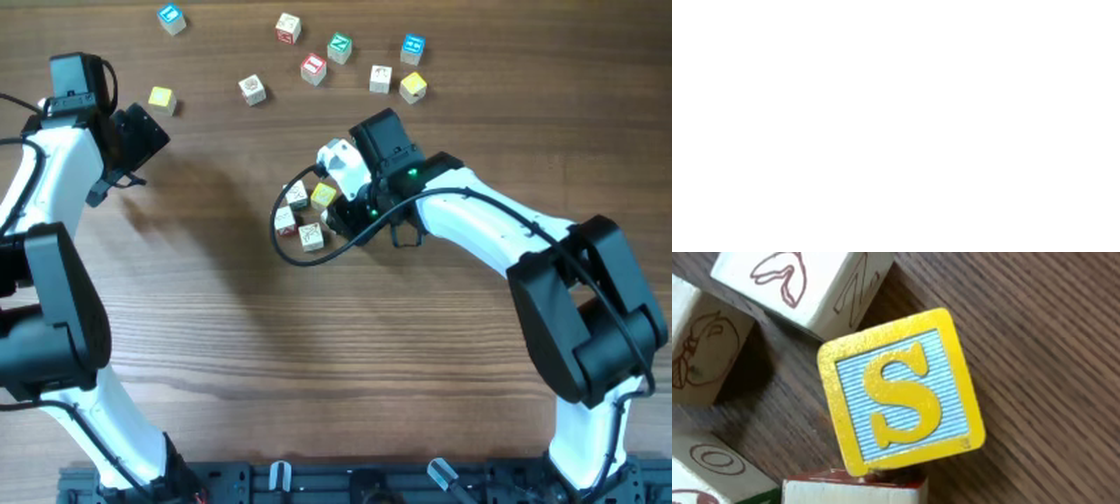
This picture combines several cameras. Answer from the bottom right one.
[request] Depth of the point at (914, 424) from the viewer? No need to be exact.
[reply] About 9 centimetres
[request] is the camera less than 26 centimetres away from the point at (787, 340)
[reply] Yes
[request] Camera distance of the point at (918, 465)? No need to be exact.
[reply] About 12 centimetres
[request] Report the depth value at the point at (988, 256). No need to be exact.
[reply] About 12 centimetres
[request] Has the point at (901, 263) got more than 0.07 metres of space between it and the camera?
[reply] Yes
